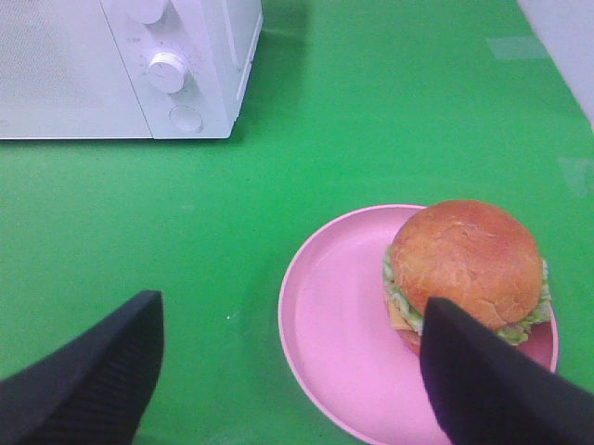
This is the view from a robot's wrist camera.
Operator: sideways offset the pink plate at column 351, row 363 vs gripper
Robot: 4.5cm to the right
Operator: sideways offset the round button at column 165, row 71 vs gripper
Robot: 12.1cm to the left
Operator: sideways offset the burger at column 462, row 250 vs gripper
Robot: 11.0cm to the right
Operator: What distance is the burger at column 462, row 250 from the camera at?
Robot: 29.9cm
